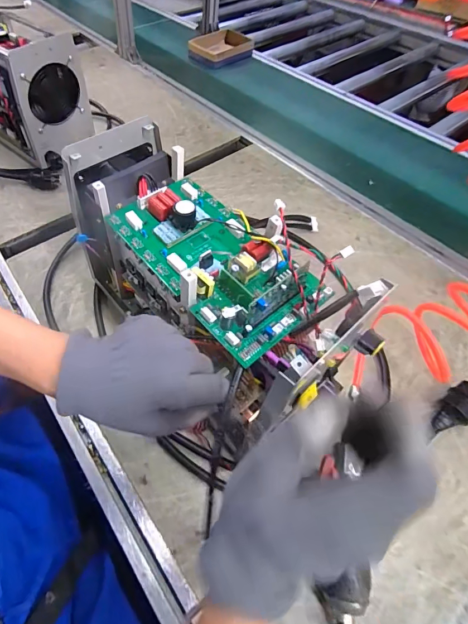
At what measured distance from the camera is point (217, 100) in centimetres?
94.1

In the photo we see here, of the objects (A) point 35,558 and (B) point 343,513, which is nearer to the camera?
(B) point 343,513

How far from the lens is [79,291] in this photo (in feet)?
1.81

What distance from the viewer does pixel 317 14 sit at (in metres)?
1.42

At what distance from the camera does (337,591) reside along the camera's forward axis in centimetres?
39.4

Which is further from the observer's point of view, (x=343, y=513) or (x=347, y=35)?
(x=347, y=35)

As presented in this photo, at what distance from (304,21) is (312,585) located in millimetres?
1780

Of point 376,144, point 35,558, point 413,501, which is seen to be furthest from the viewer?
point 376,144

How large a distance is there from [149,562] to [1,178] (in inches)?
28.30

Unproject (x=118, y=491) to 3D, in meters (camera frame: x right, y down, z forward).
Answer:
(-0.144, 0.199, 0.436)

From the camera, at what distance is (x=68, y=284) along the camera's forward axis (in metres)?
0.55

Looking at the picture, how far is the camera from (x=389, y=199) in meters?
0.77

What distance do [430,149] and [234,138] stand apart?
0.46 meters

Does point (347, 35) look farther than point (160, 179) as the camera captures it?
Yes

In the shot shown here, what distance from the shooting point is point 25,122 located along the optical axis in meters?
0.59

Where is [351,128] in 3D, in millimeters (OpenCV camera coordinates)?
(291, -501, 948)

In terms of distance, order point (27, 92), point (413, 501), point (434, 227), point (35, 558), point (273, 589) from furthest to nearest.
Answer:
point (434, 227) → point (27, 92) → point (35, 558) → point (273, 589) → point (413, 501)

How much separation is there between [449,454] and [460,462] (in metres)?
0.01

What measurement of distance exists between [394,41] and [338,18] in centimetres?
27.9

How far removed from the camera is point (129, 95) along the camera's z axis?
0.91 metres

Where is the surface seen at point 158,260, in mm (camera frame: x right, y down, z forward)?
(-86, -59, 362)

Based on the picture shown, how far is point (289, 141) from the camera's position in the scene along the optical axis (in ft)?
2.91

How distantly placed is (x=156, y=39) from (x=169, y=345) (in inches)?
53.59
